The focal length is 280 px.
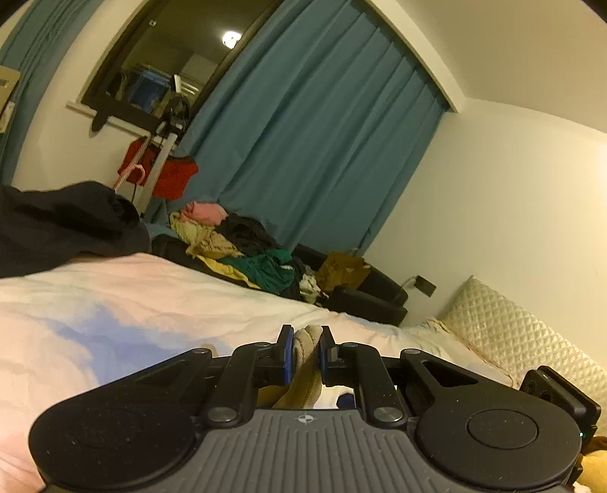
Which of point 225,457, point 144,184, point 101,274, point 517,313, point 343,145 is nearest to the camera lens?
point 225,457

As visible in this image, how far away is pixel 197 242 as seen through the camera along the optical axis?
1284mm

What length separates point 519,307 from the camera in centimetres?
128.0

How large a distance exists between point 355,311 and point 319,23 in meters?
1.800

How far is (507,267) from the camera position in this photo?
145.3 centimetres

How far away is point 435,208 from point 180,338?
79.18 inches

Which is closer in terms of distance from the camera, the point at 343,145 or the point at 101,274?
the point at 101,274

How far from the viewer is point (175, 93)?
34.05 inches

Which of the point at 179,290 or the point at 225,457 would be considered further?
the point at 179,290

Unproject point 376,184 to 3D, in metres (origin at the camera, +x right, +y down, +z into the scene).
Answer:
(0.548, -0.608, 2.064)

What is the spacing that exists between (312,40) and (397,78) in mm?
746

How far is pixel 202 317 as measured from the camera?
1.740 ft

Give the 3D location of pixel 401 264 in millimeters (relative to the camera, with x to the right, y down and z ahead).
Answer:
(732, -1, 2046)

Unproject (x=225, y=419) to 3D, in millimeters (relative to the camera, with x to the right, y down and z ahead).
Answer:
(-18, 36, 58)

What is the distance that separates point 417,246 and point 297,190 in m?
0.965

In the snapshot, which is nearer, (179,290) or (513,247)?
(179,290)

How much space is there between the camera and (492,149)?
1.673 m

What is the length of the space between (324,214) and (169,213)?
104.7 cm

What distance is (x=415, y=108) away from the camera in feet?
6.293

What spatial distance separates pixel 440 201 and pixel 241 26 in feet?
6.216

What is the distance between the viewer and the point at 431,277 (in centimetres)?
184.6

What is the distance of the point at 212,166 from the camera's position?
1.462 metres

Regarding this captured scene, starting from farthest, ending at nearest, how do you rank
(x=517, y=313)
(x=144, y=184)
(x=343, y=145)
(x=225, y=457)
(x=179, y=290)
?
(x=343, y=145)
(x=517, y=313)
(x=144, y=184)
(x=179, y=290)
(x=225, y=457)
